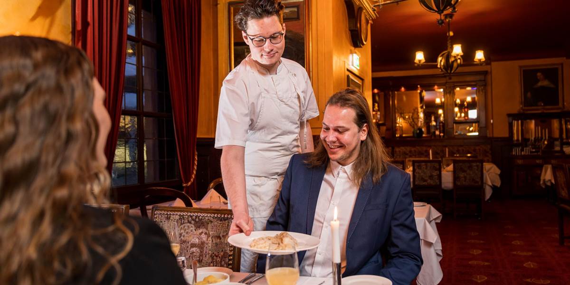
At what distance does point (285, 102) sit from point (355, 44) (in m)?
4.66

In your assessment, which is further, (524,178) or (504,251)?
(524,178)

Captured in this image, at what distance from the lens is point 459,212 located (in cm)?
897

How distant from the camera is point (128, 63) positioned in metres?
4.82

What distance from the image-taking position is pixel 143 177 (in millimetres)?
4957

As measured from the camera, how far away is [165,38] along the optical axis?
5160mm

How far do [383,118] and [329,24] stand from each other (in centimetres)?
783

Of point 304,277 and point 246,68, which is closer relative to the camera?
point 304,277

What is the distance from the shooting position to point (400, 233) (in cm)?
203

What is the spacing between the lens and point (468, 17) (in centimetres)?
887

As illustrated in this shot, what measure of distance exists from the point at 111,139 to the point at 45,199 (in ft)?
11.8

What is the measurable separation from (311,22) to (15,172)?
5.29m

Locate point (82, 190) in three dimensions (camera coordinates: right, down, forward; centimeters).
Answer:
(-31, 7, 75)

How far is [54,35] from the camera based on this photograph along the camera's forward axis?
12.3ft

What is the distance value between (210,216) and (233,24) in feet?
13.4

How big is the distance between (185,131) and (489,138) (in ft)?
30.4

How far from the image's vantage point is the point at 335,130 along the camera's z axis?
2262 millimetres

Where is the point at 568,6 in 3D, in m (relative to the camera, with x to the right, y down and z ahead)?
(4.84, -2.31, 8.36)

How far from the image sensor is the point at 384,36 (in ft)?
32.7

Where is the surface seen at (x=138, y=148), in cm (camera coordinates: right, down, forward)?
(-148, 6, 494)

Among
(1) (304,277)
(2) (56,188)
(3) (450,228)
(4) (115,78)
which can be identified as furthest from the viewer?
(3) (450,228)

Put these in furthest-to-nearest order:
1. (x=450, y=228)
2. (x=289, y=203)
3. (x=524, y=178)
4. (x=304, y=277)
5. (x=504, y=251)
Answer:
(x=524, y=178), (x=450, y=228), (x=504, y=251), (x=289, y=203), (x=304, y=277)

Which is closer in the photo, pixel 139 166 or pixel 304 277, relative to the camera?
pixel 304 277
